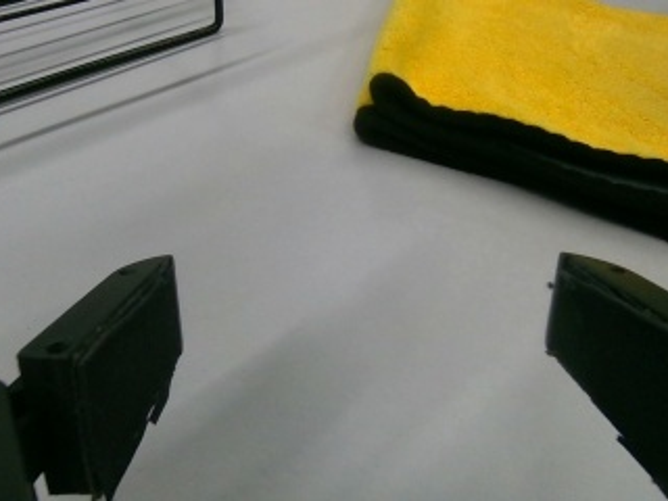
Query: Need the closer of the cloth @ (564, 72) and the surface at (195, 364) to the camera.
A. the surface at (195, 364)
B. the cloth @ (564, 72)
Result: A
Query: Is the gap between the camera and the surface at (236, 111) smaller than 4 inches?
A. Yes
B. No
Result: B
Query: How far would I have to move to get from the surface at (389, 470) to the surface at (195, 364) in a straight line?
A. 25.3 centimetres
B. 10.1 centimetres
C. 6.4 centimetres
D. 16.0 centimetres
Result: C
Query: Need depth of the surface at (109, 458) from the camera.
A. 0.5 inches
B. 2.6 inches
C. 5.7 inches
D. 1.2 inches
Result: B
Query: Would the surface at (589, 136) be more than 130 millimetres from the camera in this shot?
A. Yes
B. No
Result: A
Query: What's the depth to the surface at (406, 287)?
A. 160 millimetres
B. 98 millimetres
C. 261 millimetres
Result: A
